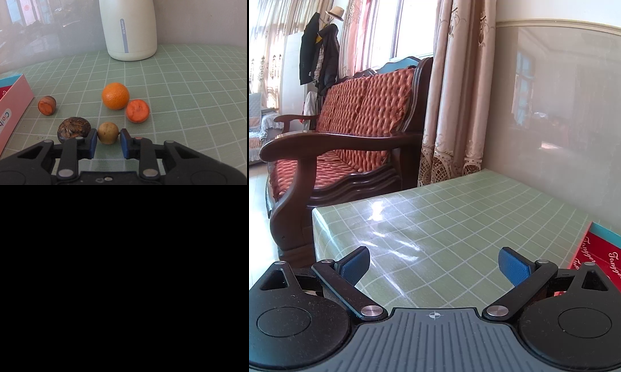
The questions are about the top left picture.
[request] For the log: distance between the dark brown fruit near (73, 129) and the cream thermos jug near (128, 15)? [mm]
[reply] 239 millimeters
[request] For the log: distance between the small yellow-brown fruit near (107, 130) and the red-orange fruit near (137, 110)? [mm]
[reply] 59 millimeters
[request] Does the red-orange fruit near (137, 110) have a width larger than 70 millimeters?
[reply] no
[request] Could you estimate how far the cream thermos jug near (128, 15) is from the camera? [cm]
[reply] 25.6 centimeters
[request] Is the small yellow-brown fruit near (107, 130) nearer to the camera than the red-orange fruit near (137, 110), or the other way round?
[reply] the small yellow-brown fruit
